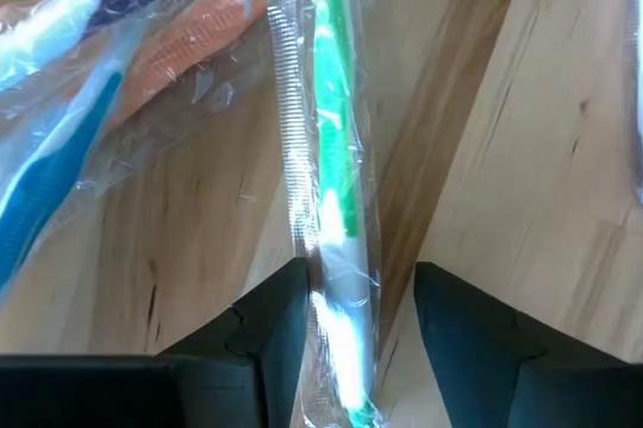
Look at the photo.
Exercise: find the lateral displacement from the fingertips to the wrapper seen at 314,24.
1.3 centimetres left.
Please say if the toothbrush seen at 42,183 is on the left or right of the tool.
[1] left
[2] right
1
